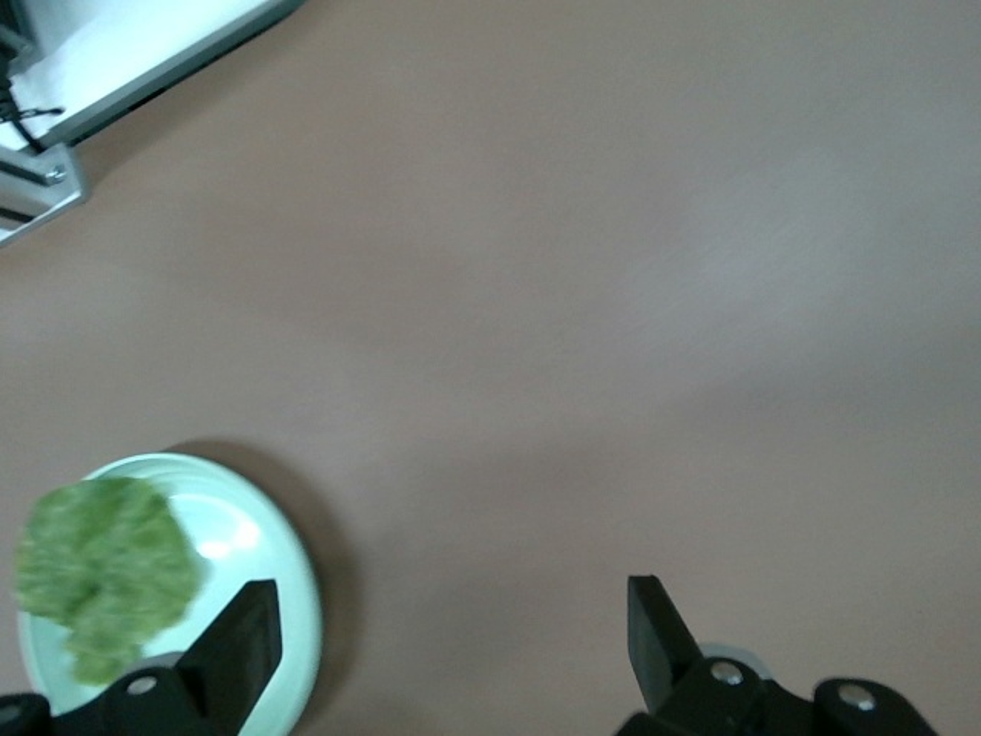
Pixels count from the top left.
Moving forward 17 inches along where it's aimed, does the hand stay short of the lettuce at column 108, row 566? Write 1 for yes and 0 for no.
0
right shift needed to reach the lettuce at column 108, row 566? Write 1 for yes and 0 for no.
0
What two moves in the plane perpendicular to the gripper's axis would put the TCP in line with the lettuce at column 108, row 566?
8.9 inches left and 3.3 inches down
